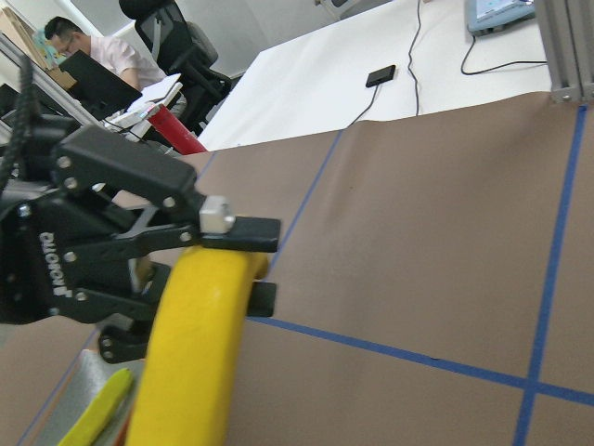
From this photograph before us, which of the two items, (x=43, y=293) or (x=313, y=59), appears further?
(x=313, y=59)

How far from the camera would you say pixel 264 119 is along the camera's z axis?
1100 millimetres

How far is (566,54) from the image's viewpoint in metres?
0.493

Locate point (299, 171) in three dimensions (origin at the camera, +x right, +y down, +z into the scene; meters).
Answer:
(0.003, -0.084, 0.719)

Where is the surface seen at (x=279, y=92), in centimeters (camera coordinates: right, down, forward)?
(-4.6, -34.3, 113.9)

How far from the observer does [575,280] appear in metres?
0.405

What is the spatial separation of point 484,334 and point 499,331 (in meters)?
0.014

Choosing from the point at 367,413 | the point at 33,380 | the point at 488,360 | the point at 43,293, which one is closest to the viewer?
the point at 43,293

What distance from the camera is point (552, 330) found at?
15.41 inches

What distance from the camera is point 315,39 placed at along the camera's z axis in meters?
1.210

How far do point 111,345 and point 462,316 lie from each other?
13.15 inches

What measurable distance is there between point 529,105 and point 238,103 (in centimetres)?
84.2

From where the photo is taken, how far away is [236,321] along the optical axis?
0.773ft

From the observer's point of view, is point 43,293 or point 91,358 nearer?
point 43,293

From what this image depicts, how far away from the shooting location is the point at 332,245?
0.587 m

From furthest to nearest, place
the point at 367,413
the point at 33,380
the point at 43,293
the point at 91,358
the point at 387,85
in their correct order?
the point at 387,85
the point at 33,380
the point at 91,358
the point at 367,413
the point at 43,293

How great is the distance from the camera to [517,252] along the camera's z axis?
0.449 meters

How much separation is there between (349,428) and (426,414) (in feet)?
0.265

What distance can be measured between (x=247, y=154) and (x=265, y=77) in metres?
0.492

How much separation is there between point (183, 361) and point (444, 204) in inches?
15.81

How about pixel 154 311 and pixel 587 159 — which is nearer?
pixel 154 311

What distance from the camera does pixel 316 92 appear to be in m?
1.045

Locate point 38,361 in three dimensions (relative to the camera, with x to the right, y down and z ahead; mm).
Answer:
(-485, 263, 800)
